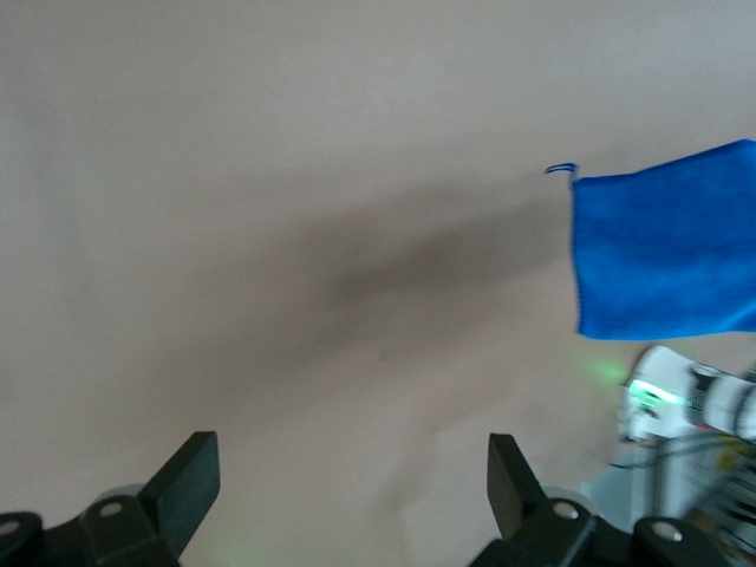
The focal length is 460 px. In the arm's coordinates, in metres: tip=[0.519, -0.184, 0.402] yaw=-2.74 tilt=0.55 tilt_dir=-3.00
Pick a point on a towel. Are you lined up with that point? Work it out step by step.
Towel: pixel (665, 233)
Going straight down, the gripper lands at: (185, 278)
Offset right in the picture: about 0.346 m
Offset up in the picture: about 0.051 m
Picture right, in the arm's axes = (cos(yaw), sin(yaw)) = (cos(-2.74), sin(-2.74)) = (-0.920, -0.391)
Picture up, in the arm's axes = (-sin(yaw), cos(yaw)) = (0.391, -0.920)
Move = offset right * picture right + offset up * picture up = 0.346 * (-0.920, -0.391) + 0.051 * (0.391, -0.920) = (-0.298, -0.182) m
Target = tip + move = (0.519, -0.184) + (-0.298, -0.182) = (0.221, -0.366) m
Distance to move = sqrt((-0.298)^2 + (-0.182)^2) = 0.349 m
Lined up (within 0.02 m)? 0.349 >= 0.02, so no
